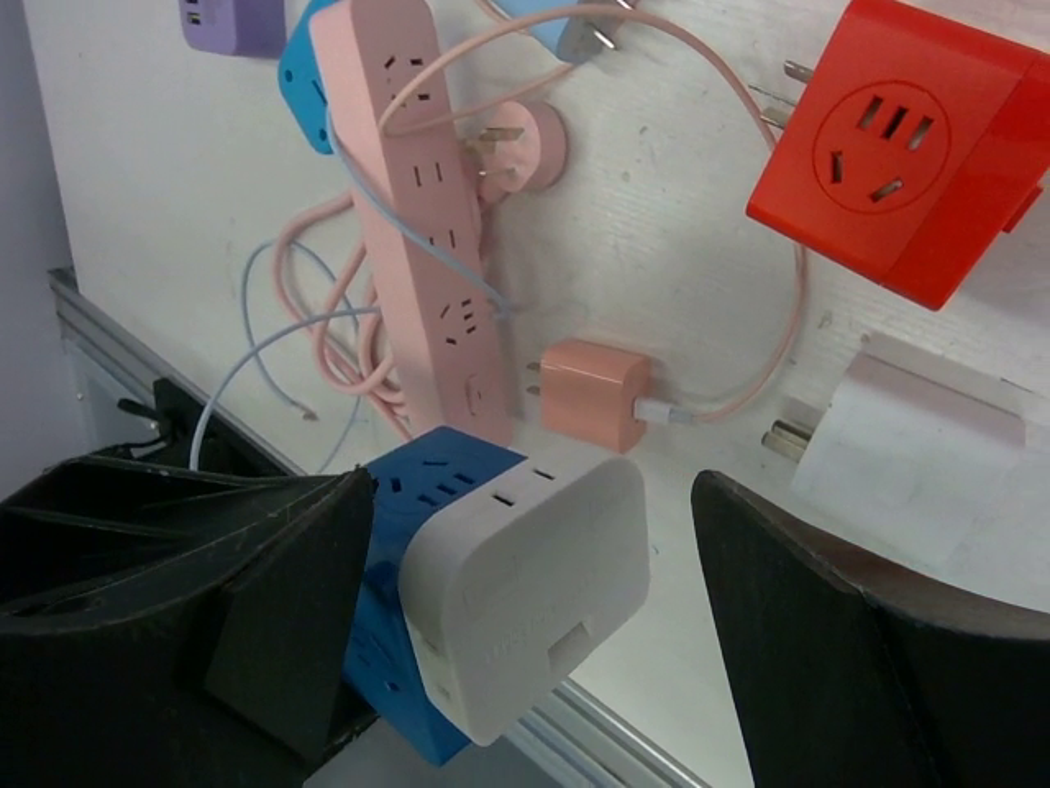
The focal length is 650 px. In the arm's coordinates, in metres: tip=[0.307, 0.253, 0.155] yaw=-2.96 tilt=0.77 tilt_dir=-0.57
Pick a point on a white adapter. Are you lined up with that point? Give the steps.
White adapter: at (519, 578)
Going straight down, the gripper lands at: (532, 481)
Gap right in the image ≈ 0.007 m, ignoring height (the point only appears left of the landing spot because of the viewpoint)
Gap up in the image ≈ -0.015 m
Image right, in the arm's axes = (cos(yaw), sin(yaw)) = (cos(-2.96), sin(-2.96)) = (-0.984, -0.181)
Image up, in the arm's axes = (-sin(yaw), cos(yaw)) = (0.181, -0.984)
Move = gap right * image right + gap up * image up = 0.007 * (-0.984, -0.181) + (-0.015) * (0.181, -0.984) = (-0.010, 0.013) m
Target = tip + move = (0.307, 0.253) + (-0.010, 0.013) = (0.297, 0.266) m
Length of the move = sqrt((-0.010)^2 + 0.013^2) = 0.016 m
Lined up (within 0.02 m)? 0.016 < 0.02, so yes
